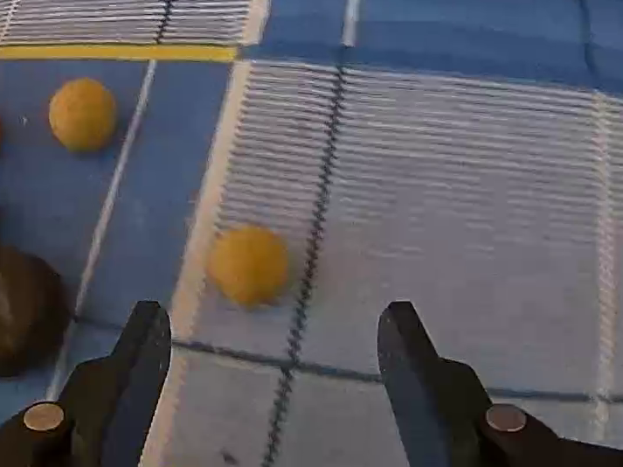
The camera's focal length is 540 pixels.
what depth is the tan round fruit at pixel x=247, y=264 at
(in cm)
The camera is 15.3 centimeters from the tan round fruit at pixel x=247, y=264.
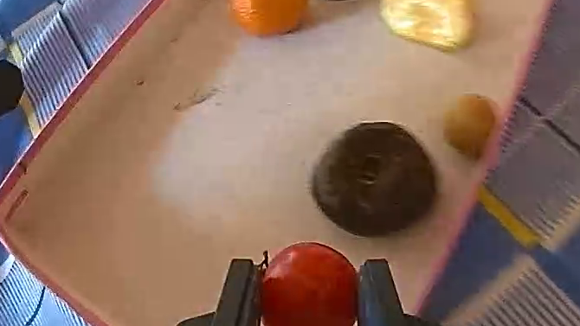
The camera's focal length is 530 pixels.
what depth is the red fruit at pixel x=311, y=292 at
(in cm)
The camera is 11.8 centimeters from the red fruit at pixel x=311, y=292.
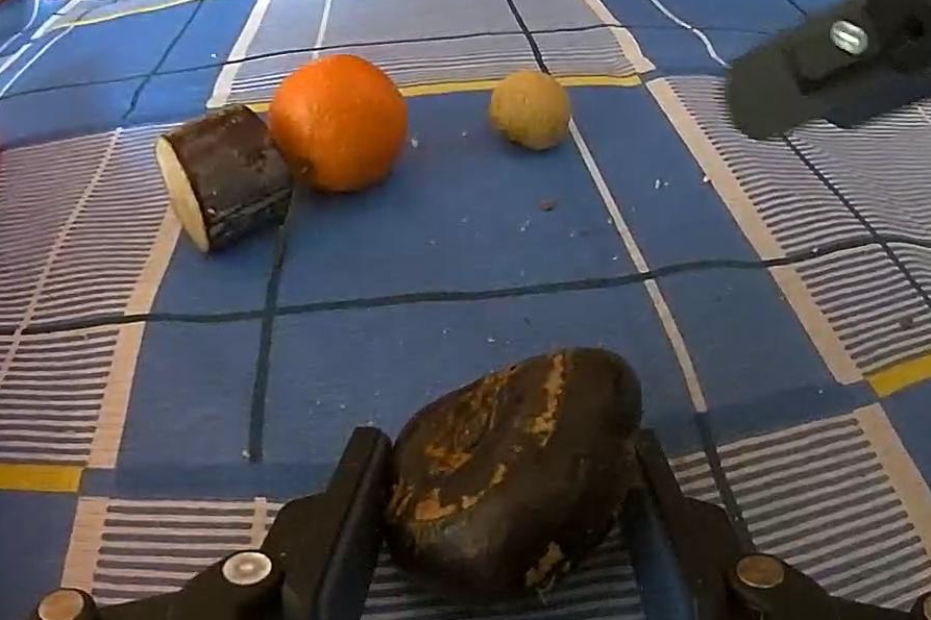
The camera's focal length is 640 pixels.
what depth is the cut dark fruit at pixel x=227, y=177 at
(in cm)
The camera is 15.5 centimeters from the cut dark fruit at pixel x=227, y=177.
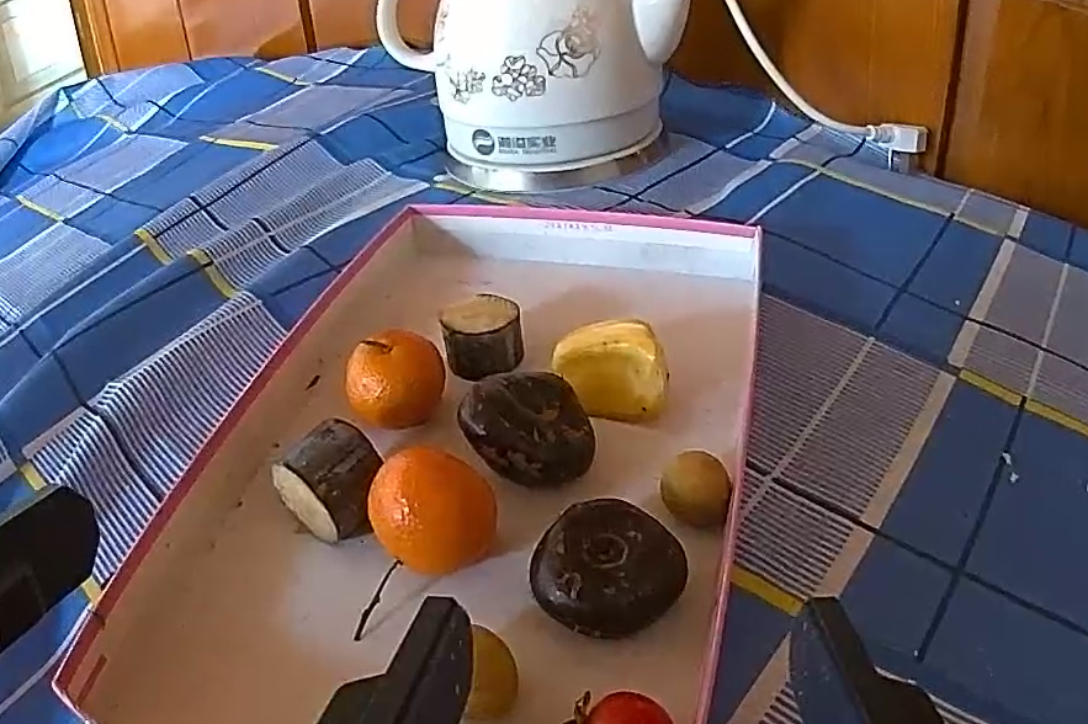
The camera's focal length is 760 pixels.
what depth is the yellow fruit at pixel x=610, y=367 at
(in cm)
The camera is 29.3 centimeters from the yellow fruit at pixel x=610, y=367.
